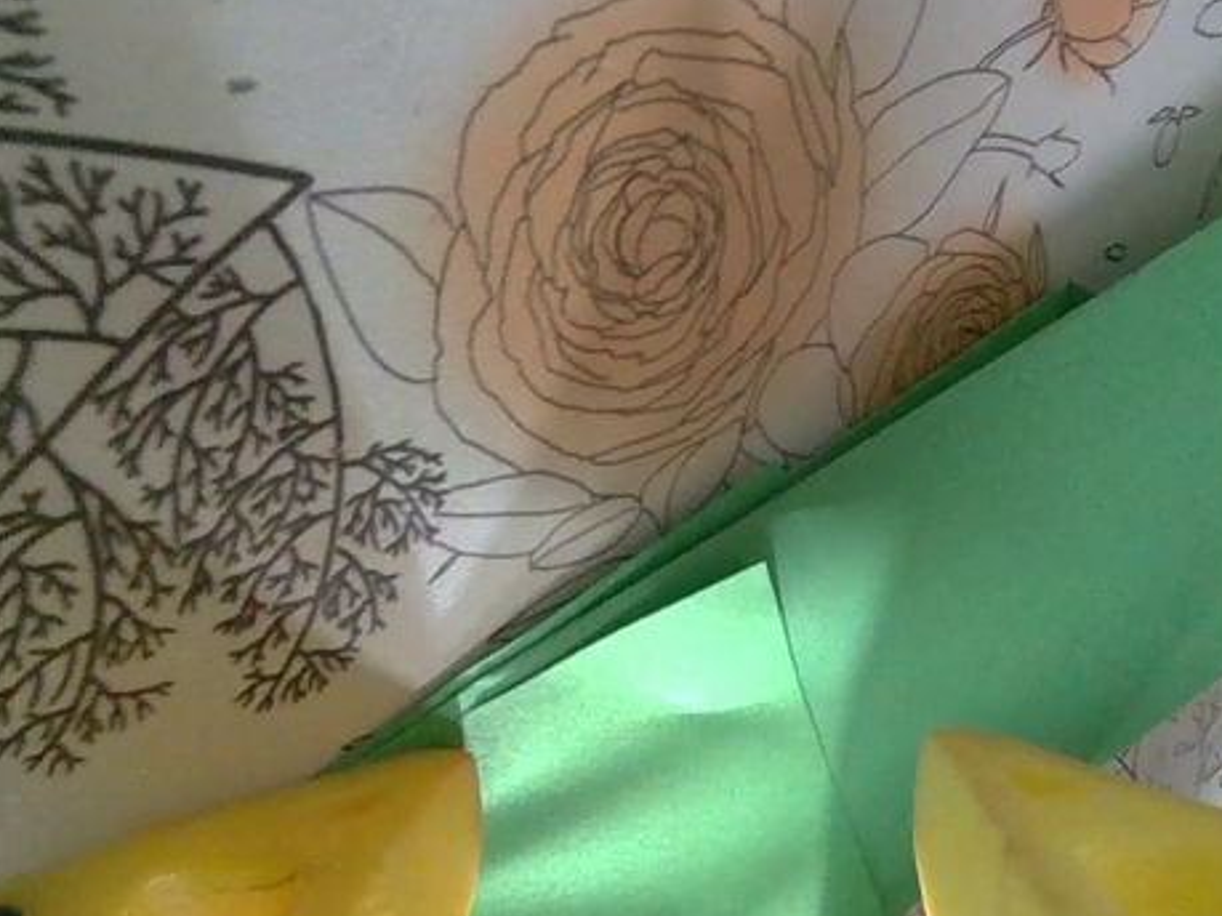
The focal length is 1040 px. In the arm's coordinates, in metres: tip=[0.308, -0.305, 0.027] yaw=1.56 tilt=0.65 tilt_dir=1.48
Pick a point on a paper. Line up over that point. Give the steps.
Paper: pixel (1140, 485)
Spot straight below the gripper: (634, 729)
Error right in the image ≈ 0.073 m
Error up in the image ≈ 0.003 m
Image right, in the arm's axes = (cos(yaw), sin(yaw)) = (cos(1.56), sin(1.56)) = (0.011, 1.000)
Image up, in the arm's axes = (-sin(yaw), cos(yaw)) = (-1.000, 0.011)
Move = error right × image right + error up × image up = 0.073 × (0.011, 1.000) + 0.003 × (-1.000, 0.011) = (-0.002, 0.073) m
New position = tip + move = (0.308, -0.305) + (-0.002, 0.073) = (0.306, -0.232) m
Distance to move = √((-0.002)² + 0.073²) = 0.073 m
Lined up before the move (within 0.02 m)? 0.073 ≥ 0.02, so no
